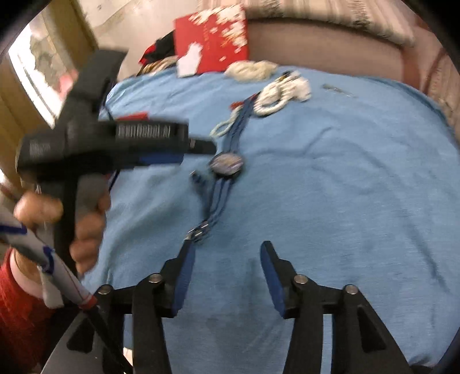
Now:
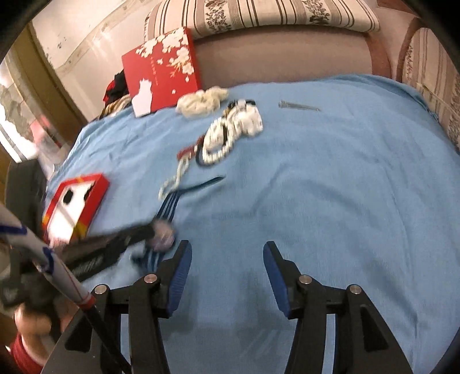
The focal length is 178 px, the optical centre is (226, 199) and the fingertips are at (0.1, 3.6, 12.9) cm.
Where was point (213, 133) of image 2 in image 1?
[269, 91]
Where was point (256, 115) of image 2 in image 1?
[307, 85]
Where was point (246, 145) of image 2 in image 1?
[296, 107]
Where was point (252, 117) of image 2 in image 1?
[304, 85]
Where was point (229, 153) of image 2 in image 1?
[280, 109]
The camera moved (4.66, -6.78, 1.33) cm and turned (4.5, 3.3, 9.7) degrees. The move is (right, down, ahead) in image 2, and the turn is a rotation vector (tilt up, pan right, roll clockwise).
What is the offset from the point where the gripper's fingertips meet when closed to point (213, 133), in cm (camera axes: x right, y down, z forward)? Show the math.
Same point in image 1: (269, 91)
Lens distortion: too large to triangulate
Depth ≈ 24.9 cm
Right of the camera ≈ -2.0 cm
Down from the camera ≈ -9.7 cm
Offset = (right, down, depth) - fingertips = (-2.0, -9.7, 24.9) - (0.1, 3.6, 12.9) = (-2.1, -13.3, 12.0) cm
Between the fingers? no
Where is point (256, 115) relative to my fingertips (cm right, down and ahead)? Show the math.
Same point in image 1: (307, 85)
Lens distortion: too large to triangulate
Depth ≈ 24.6 cm
Right of the camera ≈ 4.4 cm
Down from the camera ≈ -12.7 cm
Offset = (right, down, depth) - fingertips = (4.4, -12.7, 24.6) - (0.1, 3.6, 12.9) = (4.3, -16.3, 11.7) cm
Between the fingers? no
